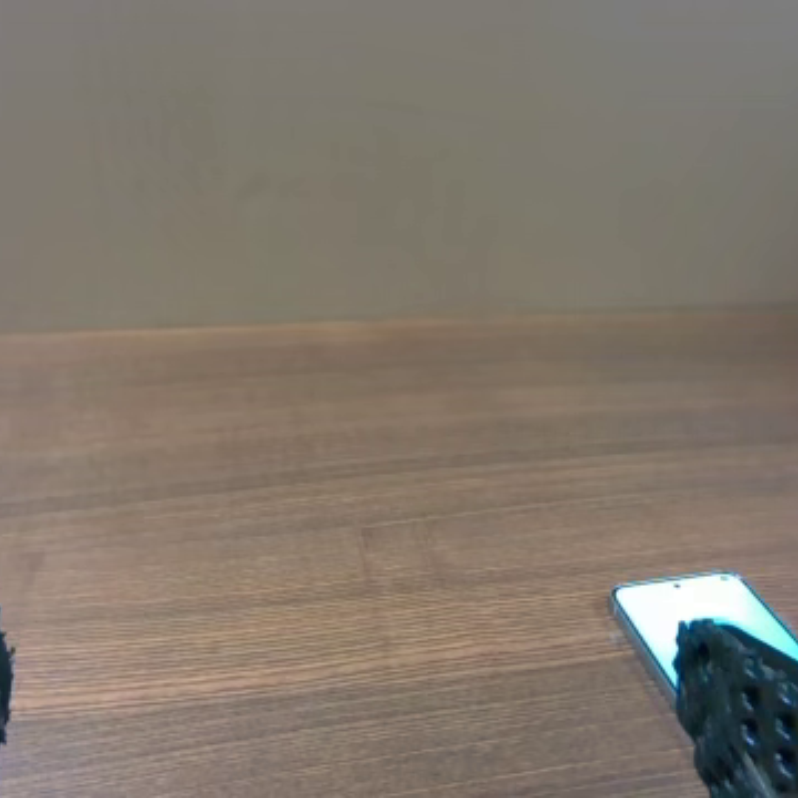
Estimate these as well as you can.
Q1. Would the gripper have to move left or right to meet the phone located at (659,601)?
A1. Right

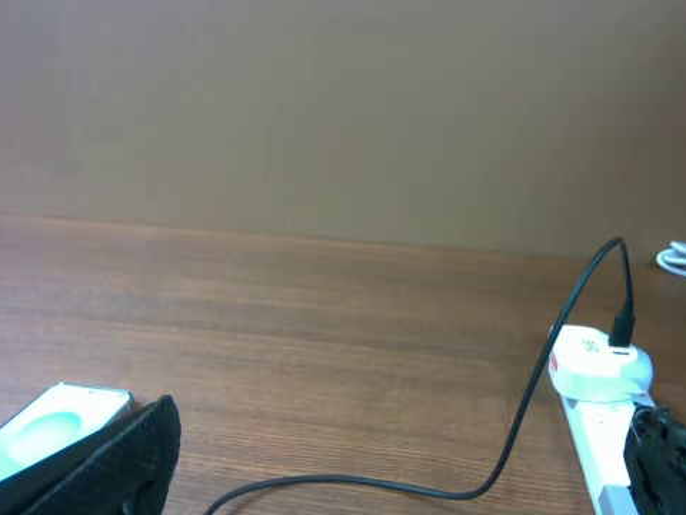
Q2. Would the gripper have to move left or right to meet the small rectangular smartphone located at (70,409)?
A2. Left

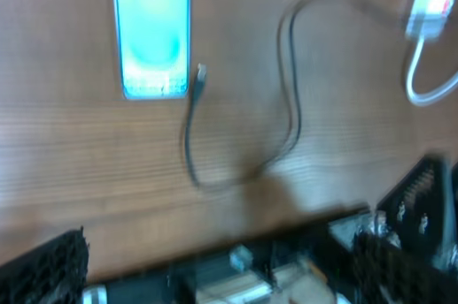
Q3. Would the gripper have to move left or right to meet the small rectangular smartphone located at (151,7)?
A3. Left

